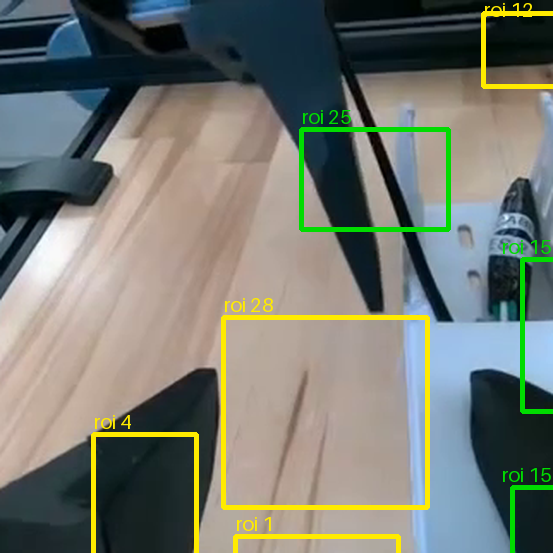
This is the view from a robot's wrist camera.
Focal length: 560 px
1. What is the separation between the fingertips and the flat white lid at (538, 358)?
3.8 centimetres
